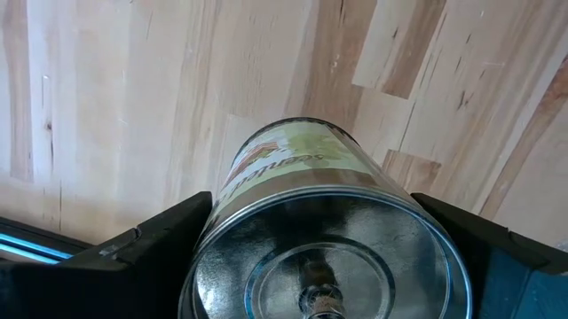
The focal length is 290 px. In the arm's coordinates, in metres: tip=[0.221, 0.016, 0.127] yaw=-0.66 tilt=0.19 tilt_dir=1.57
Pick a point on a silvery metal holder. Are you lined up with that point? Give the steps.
Silvery metal holder: pixel (324, 238)
Going straight down, the gripper lands at: (312, 211)
Error right in the image: about 0.004 m
Error up in the image: about 0.005 m (as if seen from straight overhead; perspective puts the point's pixel below the landing spot)
Image right, in the arm's axes = (cos(yaw), sin(yaw)) = (cos(-0.66), sin(-0.66)) = (0.790, -0.613)
Image up, in the arm's axes = (-sin(yaw), cos(yaw)) = (0.613, 0.790)
Move = error right * image right + error up * image up = 0.004 * (0.790, -0.613) + 0.005 * (0.613, 0.790) = (0.006, 0.001) m
Goal = tip + move = (0.221, 0.016) + (0.006, 0.001) = (0.227, 0.017) m
Length of the move = sqrt(0.006^2 + 0.001^2) = 0.006 m
Lined up (within 0.02 m)? 0.006 < 0.02, so yes
